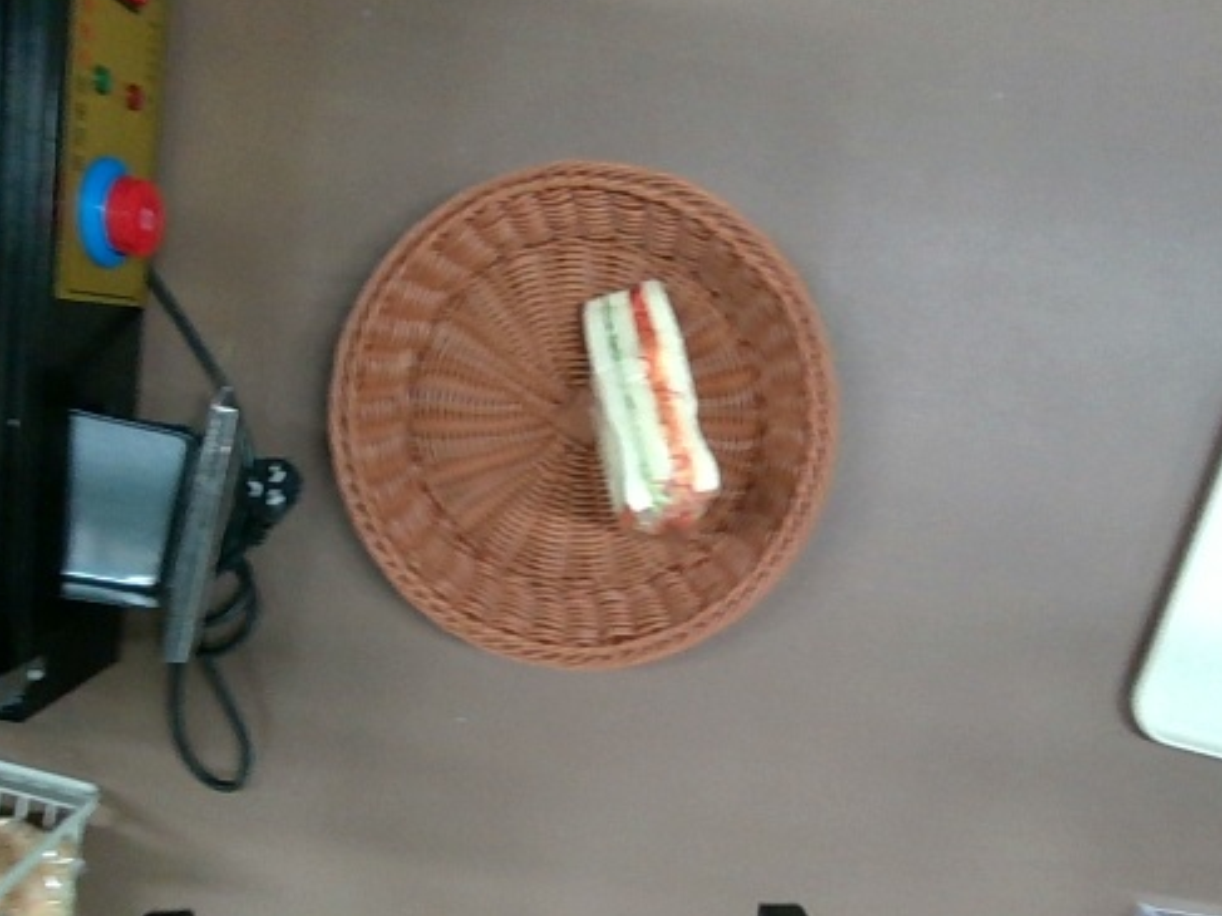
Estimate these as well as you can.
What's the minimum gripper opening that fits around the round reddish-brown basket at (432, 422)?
29.4 cm

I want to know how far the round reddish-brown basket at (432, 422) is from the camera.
59.9 cm

